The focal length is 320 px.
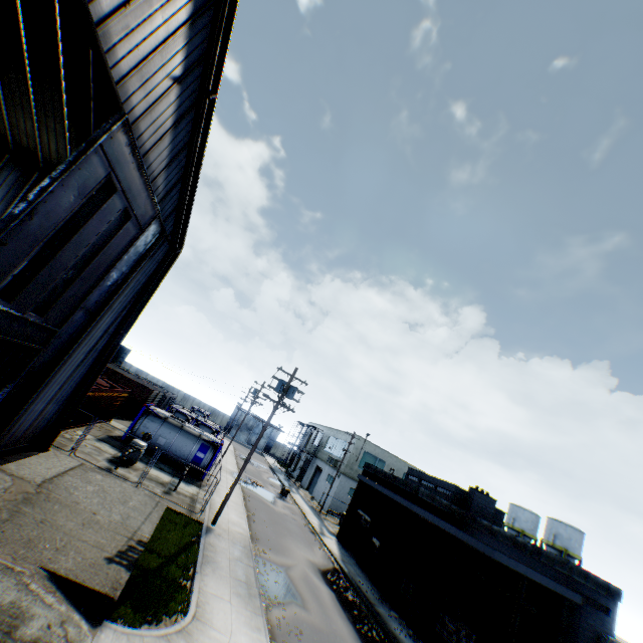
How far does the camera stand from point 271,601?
13.8m

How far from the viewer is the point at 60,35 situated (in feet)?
37.1

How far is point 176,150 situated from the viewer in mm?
11508

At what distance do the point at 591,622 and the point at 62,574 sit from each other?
23.5 metres

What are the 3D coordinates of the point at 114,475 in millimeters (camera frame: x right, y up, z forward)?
(-11243, -8357, 17422)

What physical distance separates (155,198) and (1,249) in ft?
17.7

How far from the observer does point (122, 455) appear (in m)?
20.2

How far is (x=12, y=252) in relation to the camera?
735cm

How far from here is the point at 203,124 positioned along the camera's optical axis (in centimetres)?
1198

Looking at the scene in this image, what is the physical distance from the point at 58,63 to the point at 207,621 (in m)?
20.2

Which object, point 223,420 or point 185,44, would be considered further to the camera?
point 223,420

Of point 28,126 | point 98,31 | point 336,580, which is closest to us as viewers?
point 98,31

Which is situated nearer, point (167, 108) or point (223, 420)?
point (167, 108)

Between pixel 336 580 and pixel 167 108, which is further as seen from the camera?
pixel 336 580

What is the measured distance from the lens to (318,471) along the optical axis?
4941 centimetres

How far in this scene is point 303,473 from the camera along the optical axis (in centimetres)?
5428

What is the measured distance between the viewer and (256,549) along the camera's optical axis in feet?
60.4

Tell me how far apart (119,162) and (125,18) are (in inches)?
126

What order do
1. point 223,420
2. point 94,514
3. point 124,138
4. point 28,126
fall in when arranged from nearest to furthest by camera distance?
point 124,138 → point 94,514 → point 28,126 → point 223,420

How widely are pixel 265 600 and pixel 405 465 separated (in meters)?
33.9

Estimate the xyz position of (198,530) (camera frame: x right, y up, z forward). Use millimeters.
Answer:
(-6310, -10741, 16484)

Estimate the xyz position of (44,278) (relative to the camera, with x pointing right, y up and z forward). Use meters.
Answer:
(-7.53, 1.16, 8.75)

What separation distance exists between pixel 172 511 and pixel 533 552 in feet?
66.2
